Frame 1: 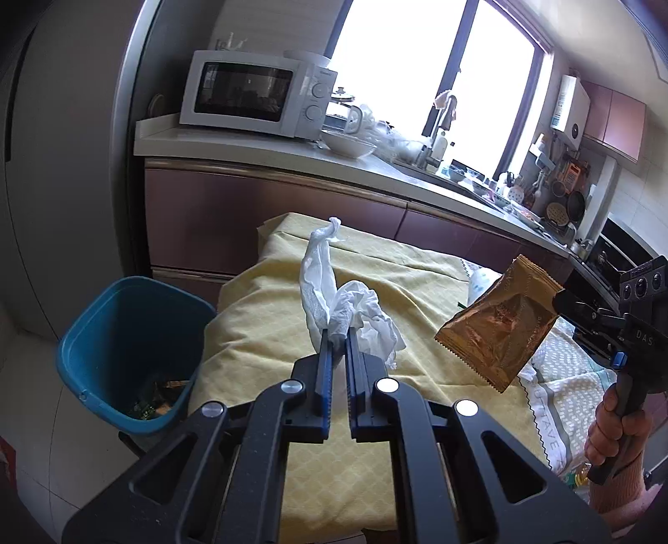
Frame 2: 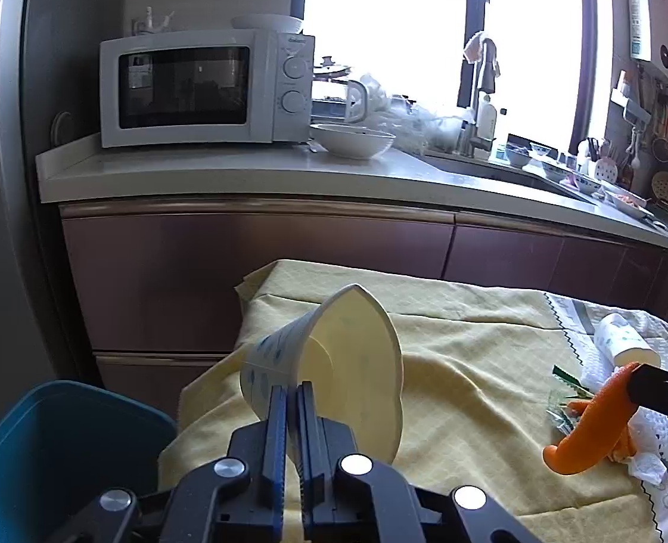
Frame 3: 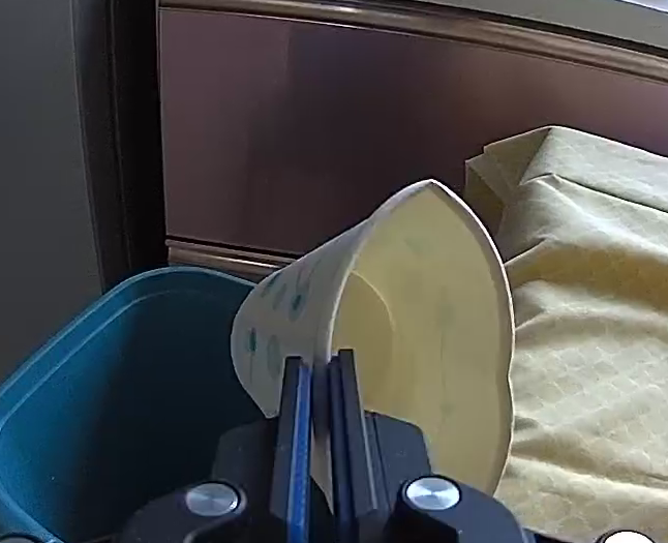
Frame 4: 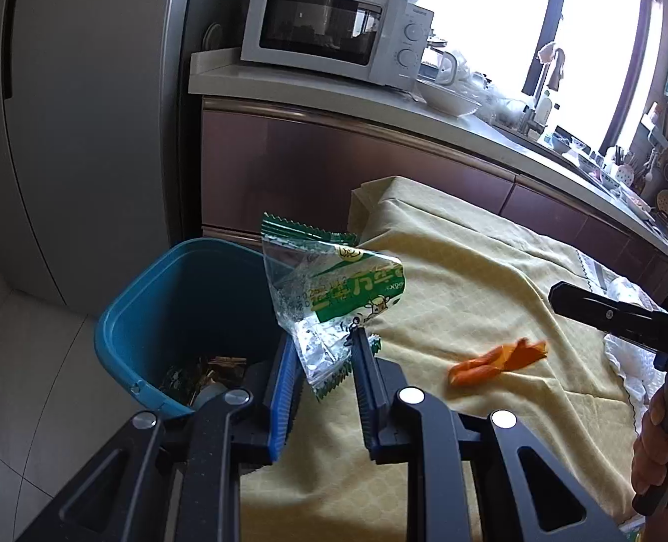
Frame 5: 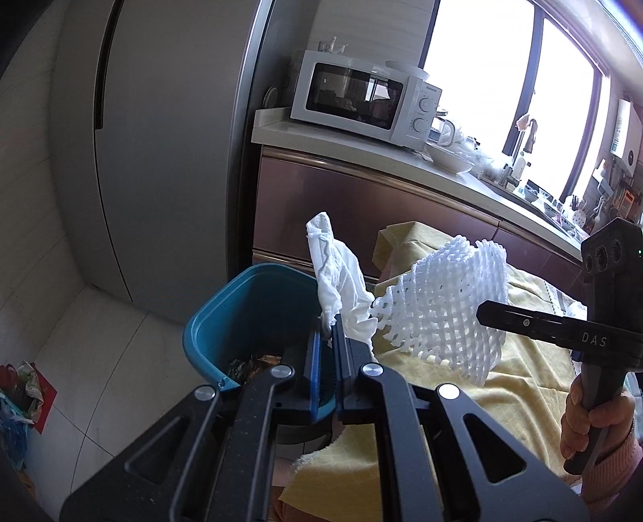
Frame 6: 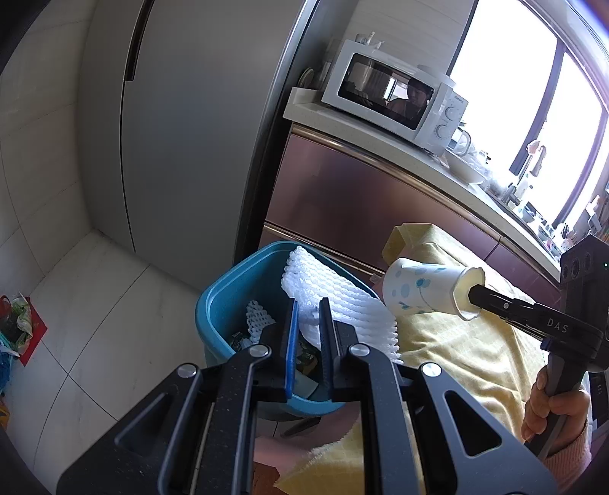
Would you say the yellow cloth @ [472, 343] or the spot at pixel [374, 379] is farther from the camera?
The yellow cloth @ [472, 343].
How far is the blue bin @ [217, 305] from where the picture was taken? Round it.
~0.25 meters.
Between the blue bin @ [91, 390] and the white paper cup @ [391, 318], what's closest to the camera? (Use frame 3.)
The white paper cup.
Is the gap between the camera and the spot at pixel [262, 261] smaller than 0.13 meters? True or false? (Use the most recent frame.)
False.
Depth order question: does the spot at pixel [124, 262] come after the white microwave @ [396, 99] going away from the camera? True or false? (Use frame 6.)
True.
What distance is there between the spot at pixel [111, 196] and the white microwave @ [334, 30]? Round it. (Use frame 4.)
~0.63 meters.
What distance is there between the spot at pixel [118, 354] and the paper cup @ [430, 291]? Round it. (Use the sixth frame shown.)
~0.98 meters.
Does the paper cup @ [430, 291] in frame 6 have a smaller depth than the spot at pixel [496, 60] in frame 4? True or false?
True.
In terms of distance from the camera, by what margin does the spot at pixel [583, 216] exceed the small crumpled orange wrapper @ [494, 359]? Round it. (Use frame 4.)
~0.47 meters.
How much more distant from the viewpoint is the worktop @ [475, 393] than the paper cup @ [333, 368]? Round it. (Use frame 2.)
~0.11 meters.
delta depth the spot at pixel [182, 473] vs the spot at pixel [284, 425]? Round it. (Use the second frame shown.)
~0.09 meters.
